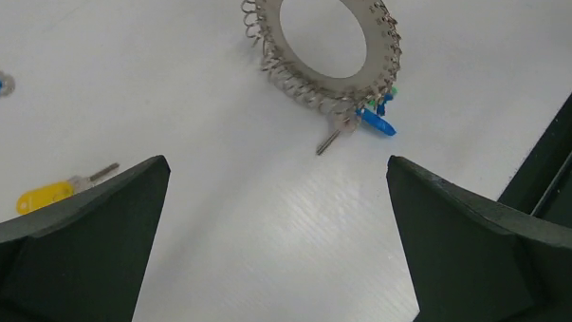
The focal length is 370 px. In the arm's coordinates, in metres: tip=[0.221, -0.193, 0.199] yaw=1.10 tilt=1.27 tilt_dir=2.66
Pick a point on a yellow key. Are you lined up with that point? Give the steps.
Yellow key: pixel (45, 194)
Going straight down, the gripper lands at: (271, 223)
Offset right in the image ~ -0.198 m
Offset up in the image ~ 0.021 m
Image right, in the arm's axes = (cos(yaw), sin(yaw)) = (cos(1.10), sin(1.10)) = (0.454, 0.891)
Image up, in the arm's axes = (-sin(yaw), cos(yaw)) = (-0.891, 0.454)
Move = offset right * image right + offset up * image up = -0.198 * (0.454, 0.891) + 0.021 * (-0.891, 0.454) = (-0.109, -0.167) m
New position = tip + move = (0.221, -0.193) + (-0.109, -0.167) = (0.112, -0.360) m
Distance to move = sqrt((-0.109)**2 + (-0.167)**2) = 0.199 m
Lined up (within 0.02 m)? 0.199 >= 0.02, so no
